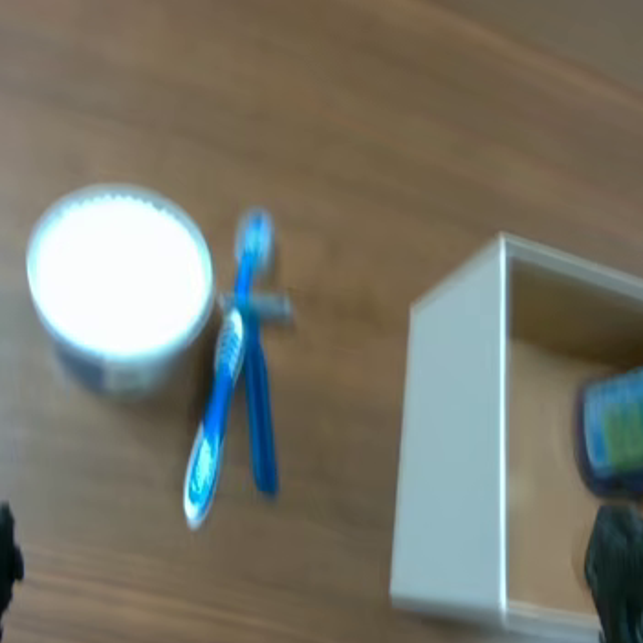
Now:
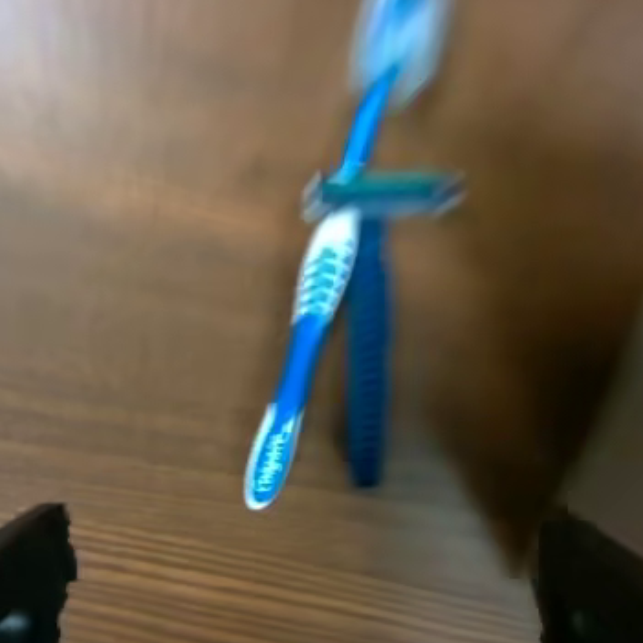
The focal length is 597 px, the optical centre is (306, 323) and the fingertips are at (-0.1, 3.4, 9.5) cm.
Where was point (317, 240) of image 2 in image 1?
[225, 325]
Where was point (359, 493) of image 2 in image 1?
[265, 504]
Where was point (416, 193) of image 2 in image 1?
[273, 304]
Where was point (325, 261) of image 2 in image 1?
[230, 337]
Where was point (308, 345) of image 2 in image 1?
[224, 386]
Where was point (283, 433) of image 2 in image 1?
[210, 449]
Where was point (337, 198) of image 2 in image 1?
[233, 302]
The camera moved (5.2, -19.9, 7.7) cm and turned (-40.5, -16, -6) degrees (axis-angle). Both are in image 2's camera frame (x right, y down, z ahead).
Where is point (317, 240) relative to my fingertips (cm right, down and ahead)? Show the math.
In image 1: (225, 325)
Lens distortion: small
With the camera's turn undone = (225, 325) rotated by (40.5, 16, 6) degrees = (431, -189)
Parallax in y = -189 − 240 = -429 px
Pixels from centre = -189 − 323 = -512 px
Depth = (focal length × move down − pixels from centre × move ahead) / parallax = (597 × (-19.9) − (-512) × 7.7) / (-429) = (-11880.3 − (-3942.4)) / (-429) = -7937.9 / (-429) = 18.5 cm
Right of the camera = (x − centre x) × depth / focal length = (317 − 306) × 18.5 / 597 = 0.3 cm
Down from the camera = (y − centre y) × depth / focal length = (240 − 323) × 18.5 / 597 = -2.6 cm
Offset = (right, down, depth) − fingertips = (0.3, -2.6, 18.5) − (-0.1, 3.4, 9.5) = (0.4, -6.0, 9.0) cm
If I closed now, would that point be between the fingertips? no
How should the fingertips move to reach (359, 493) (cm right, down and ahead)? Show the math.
In image 1: (265, 504)
Lens distortion: small
With the camera's turn undone = (265, 504) rotated by (40.5, 16, 6) degrees = (447, 63)
Parallax in y = 63 − 493 = -430 px
Pixels from centre = 63 − 323 = -260 px
Depth = (focal length × move down − pixels from centre × move ahead) / parallax = (597 × (-19.9) − (-260) × 7.7) / (-430) = (-11880.3 − (-2002)) / (-430) = -9878.3 / (-430) = 23.0 cm
Right of the camera = (x − centre x) × depth / focal length = (359 − 306) × 23.0 / 597 = 2.0 cm
Down from the camera = (y − centre y) × depth / focal length = (493 − 323) × 23.0 / 597 = 6.5 cm
Offset = (right, down, depth) − fingertips = (2.0, 6.5, 23.0) − (-0.1, 3.4, 9.5) = (2.1, 3.1, 13.5) cm
If I closed now, would that point be between the fingertips? no
